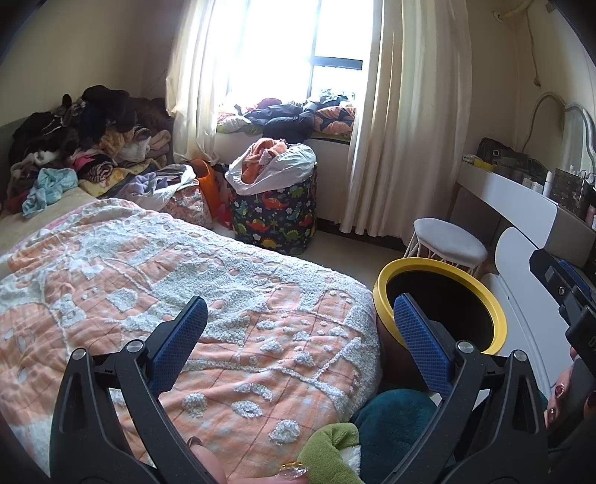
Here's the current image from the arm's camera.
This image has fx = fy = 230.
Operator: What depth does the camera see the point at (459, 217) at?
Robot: approximately 1.198 m
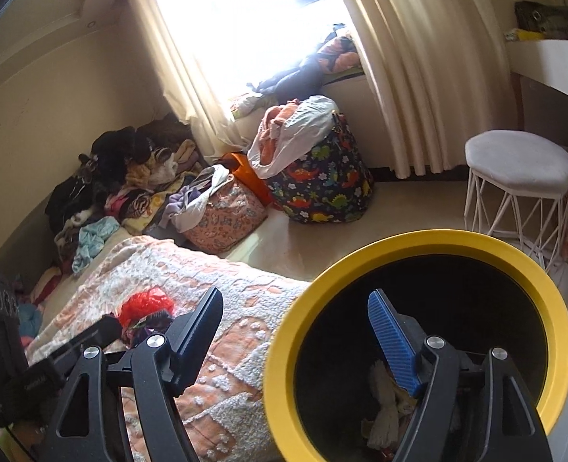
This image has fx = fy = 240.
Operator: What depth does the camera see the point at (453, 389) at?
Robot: approximately 0.047 m
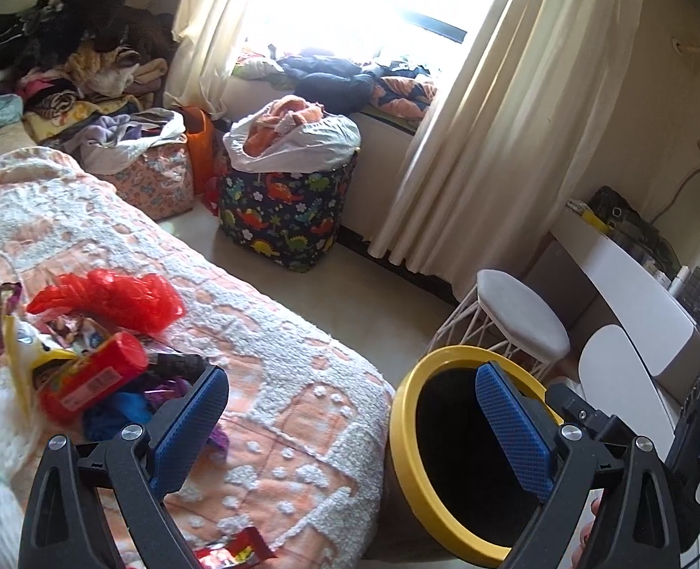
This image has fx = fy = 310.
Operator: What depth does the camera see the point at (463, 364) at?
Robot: approximately 0.343 m
